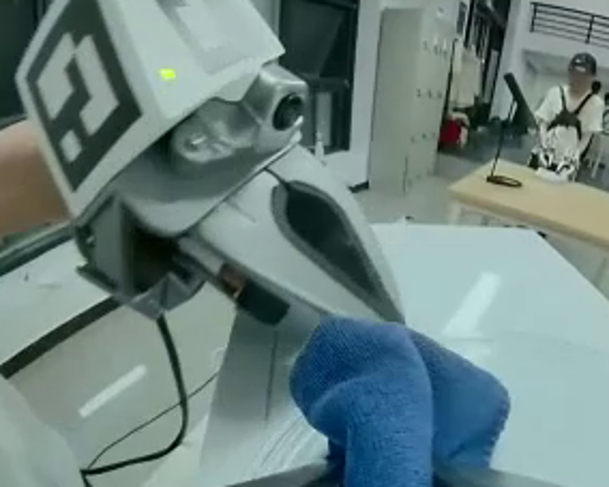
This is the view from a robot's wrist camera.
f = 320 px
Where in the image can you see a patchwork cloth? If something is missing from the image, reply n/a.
n/a
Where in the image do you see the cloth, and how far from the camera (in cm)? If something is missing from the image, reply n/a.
column 384, row 470, 6.3 centimeters
